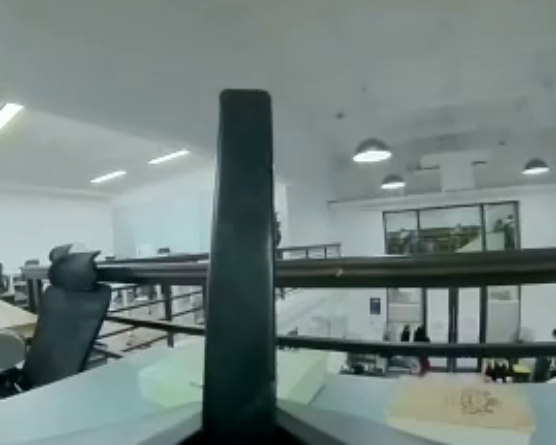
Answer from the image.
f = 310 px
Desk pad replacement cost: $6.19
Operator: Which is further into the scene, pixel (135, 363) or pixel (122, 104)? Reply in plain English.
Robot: When pixel (135, 363) and pixel (122, 104) are compared by camera distance, the farther is pixel (122, 104).
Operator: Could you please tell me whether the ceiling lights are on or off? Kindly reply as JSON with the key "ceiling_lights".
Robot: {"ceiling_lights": "on"}
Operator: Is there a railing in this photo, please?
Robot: Yes, there is a railing in the photo.
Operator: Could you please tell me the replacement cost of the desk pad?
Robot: $6.19
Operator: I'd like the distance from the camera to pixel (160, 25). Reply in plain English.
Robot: Judging by eye, pixel (160, 25) is 7.6ft from the camera.
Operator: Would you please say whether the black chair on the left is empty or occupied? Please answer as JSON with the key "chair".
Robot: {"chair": "empty"}
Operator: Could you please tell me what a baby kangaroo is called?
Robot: A joey
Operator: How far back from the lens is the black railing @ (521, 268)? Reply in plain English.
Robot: The z-distance from the camera to the black railing @ (521, 268) is 1.9ft.
